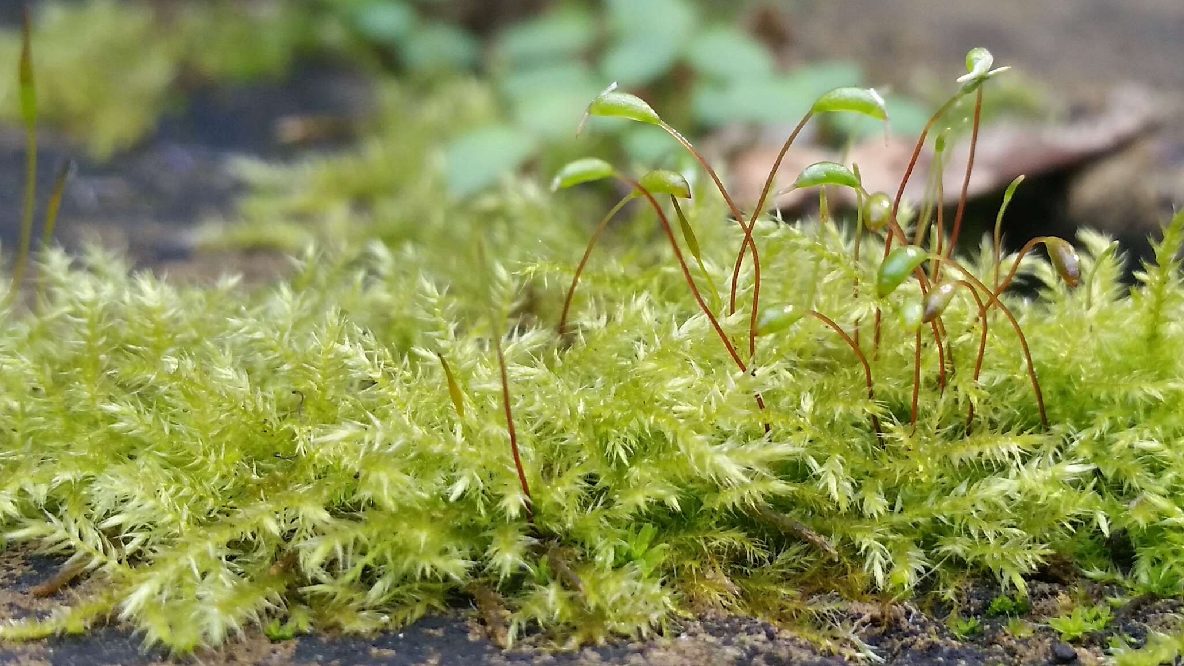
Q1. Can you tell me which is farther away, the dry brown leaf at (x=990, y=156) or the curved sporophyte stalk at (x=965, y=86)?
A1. the dry brown leaf

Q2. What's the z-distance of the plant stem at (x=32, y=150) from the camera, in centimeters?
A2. 9.0 cm

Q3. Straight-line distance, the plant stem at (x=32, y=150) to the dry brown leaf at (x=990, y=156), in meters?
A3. 0.061 m

